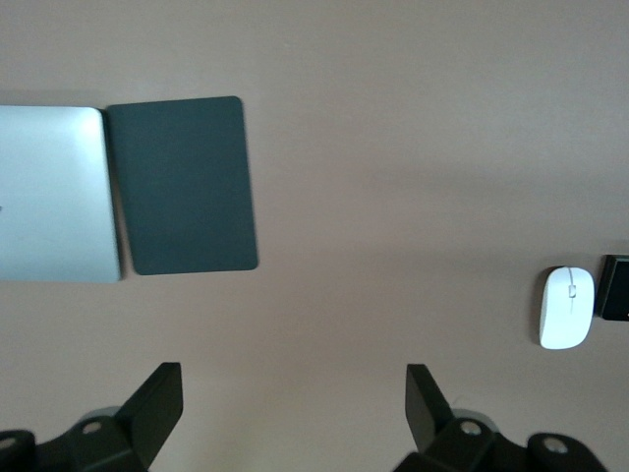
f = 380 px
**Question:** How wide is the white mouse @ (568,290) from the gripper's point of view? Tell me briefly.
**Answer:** The white mouse @ (568,290): about 6.2 centimetres.

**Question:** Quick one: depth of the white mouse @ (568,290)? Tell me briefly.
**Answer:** Approximately 46.5 centimetres.

